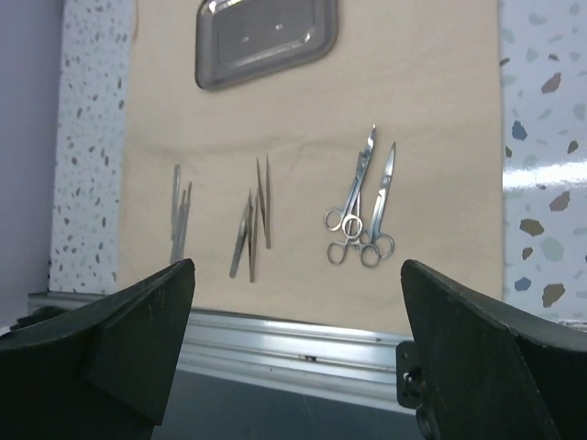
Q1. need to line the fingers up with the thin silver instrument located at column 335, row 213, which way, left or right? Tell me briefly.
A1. My answer: right.

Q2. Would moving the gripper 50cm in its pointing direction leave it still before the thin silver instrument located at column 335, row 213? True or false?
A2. False

